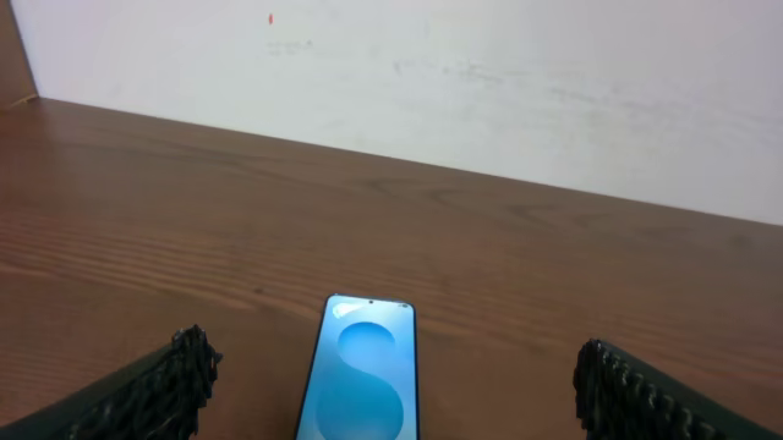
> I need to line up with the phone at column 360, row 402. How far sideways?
Left by 2.1 centimetres
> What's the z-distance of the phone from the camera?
25.2 centimetres
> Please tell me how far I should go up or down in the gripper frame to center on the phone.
Down by 14.3 centimetres
